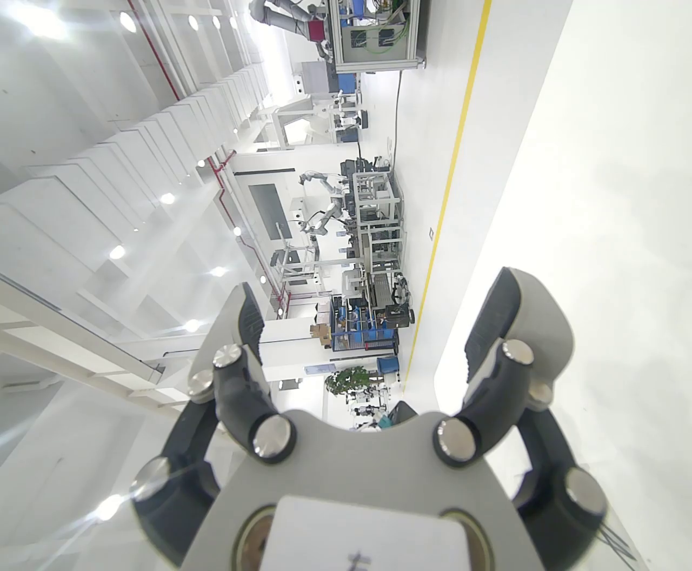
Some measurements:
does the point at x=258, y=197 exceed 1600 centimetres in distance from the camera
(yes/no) No.
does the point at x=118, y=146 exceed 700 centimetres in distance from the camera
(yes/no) No.
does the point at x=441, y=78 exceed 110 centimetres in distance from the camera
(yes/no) Yes.
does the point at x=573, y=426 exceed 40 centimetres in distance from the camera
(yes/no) No.
